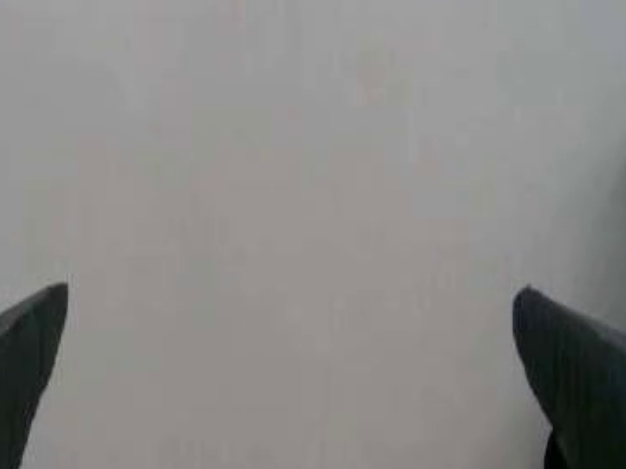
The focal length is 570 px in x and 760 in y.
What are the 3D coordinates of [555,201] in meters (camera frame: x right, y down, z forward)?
(0.172, -0.016, 0.431)

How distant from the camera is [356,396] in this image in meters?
0.426

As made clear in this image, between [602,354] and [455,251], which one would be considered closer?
[602,354]

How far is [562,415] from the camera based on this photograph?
11.1 cm

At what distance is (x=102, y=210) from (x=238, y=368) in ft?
0.446

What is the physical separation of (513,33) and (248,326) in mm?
244

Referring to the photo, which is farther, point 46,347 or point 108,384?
point 108,384

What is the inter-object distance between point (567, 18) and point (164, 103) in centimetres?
28.7

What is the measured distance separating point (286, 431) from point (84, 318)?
16.8 centimetres

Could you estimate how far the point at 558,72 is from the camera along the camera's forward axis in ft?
1.405

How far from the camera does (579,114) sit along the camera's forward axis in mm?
430

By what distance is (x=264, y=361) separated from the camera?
421mm

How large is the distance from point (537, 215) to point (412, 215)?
0.292ft

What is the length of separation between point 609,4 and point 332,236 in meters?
0.223

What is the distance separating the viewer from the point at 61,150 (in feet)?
1.340

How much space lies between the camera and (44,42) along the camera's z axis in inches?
15.97

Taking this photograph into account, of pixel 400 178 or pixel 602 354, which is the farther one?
pixel 400 178

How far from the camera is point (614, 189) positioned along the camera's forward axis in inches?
17.05

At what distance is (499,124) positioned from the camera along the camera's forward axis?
0.427 metres

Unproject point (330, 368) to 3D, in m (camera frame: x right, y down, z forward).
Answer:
(0.013, 0.076, 0.425)

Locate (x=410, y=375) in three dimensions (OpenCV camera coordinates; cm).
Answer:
(7.2, 8.0, 42.8)
